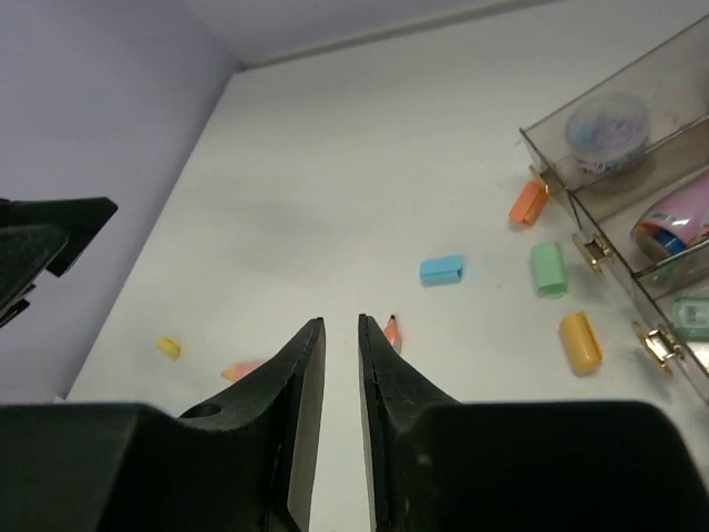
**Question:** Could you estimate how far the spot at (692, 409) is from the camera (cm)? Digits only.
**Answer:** 28.3

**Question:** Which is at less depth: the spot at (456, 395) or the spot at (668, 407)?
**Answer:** spot at (668, 407)

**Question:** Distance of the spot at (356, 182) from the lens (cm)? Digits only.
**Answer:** 55.0

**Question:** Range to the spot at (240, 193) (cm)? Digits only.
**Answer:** 68.8

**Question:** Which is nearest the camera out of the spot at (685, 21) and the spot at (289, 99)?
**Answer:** spot at (685, 21)

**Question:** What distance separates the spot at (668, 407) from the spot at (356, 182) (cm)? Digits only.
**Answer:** 39.0

